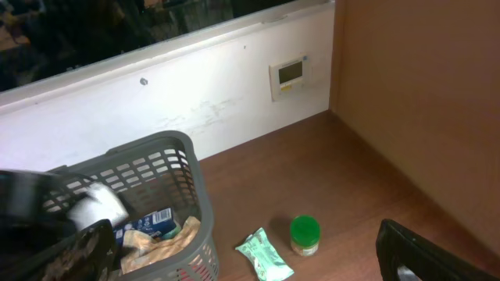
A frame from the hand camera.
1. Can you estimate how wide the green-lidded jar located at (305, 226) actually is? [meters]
0.061
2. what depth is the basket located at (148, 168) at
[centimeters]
59.4
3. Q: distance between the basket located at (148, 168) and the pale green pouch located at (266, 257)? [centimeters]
34.2
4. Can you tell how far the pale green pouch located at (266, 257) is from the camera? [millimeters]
582
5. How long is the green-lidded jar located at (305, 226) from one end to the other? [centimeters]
9.2
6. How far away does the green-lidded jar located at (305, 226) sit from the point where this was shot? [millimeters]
559
